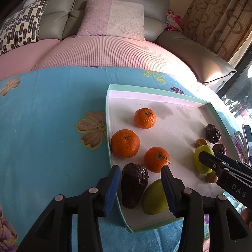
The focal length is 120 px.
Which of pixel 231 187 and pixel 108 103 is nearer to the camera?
pixel 231 187

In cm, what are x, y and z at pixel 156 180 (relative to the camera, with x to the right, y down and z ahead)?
(3.6, 6.6, 12.8)

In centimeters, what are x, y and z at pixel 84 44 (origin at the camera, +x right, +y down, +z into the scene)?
(-18.3, -34.5, 39.7)

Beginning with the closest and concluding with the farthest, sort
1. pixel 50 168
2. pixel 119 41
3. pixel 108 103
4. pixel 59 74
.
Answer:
1. pixel 50 168
2. pixel 108 103
3. pixel 59 74
4. pixel 119 41

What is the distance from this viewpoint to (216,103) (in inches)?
14.56

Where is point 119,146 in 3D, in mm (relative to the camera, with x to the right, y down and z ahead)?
(-8, 25, 145)

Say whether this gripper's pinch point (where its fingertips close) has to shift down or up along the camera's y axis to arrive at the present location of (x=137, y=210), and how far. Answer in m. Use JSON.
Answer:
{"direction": "down", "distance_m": 0.062}

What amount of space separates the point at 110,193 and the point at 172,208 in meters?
0.05

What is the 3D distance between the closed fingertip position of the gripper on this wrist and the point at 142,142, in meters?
0.07

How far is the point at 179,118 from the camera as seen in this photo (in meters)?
0.24

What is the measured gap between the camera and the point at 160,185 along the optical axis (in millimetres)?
120

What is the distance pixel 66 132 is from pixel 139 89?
158mm

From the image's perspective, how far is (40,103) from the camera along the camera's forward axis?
0.19m

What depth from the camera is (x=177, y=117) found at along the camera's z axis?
247mm

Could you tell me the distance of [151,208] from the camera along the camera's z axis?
11.0 cm

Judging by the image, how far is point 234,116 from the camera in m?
0.92

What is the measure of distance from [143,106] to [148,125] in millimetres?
65

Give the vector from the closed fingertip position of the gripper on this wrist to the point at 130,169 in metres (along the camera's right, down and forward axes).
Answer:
(-0.010, 0.004, 0.006)

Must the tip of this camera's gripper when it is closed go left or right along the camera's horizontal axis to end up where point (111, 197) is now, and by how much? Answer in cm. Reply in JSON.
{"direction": "left", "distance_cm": 2.6}

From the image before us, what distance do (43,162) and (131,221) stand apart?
143mm

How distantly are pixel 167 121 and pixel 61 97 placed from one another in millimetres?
219

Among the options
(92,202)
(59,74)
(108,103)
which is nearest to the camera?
(92,202)

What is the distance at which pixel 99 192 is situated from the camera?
7.4 cm

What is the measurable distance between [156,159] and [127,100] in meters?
0.14

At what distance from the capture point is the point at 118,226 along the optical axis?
0.11m

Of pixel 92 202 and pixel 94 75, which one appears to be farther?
pixel 94 75

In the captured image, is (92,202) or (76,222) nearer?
(92,202)
